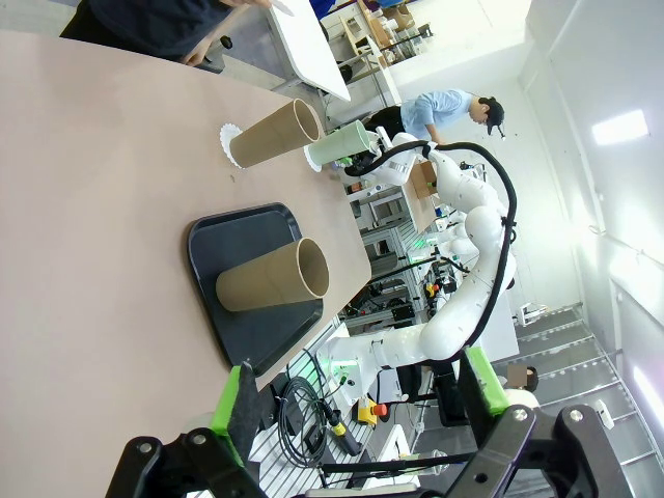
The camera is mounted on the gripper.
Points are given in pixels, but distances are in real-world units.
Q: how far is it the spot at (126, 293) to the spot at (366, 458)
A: approx. 99.3 cm
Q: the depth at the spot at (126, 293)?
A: approx. 41.1 cm
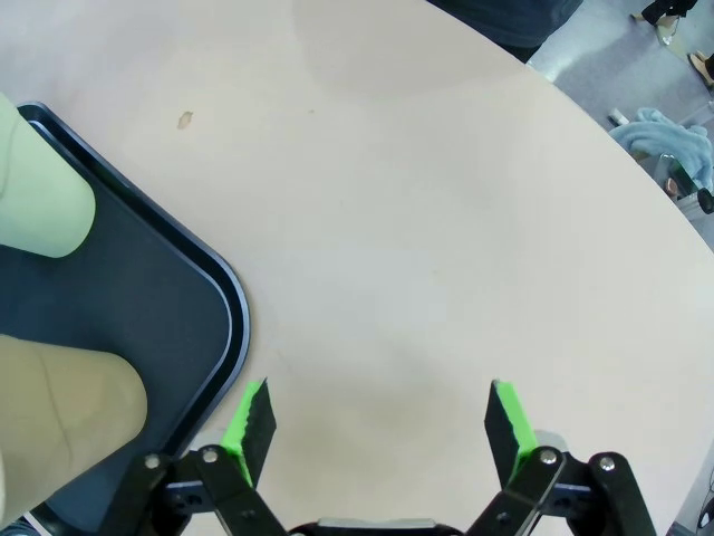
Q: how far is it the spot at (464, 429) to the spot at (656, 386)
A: approx. 19.9 cm
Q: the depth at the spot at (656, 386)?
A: approx. 28.2 cm
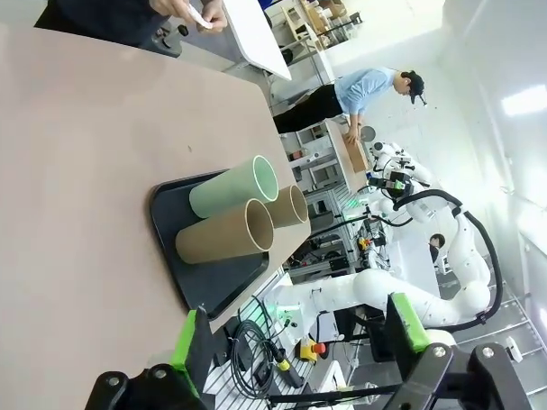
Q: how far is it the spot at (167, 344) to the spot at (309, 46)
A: approx. 385.6 cm
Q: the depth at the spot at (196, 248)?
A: approx. 53.8 cm
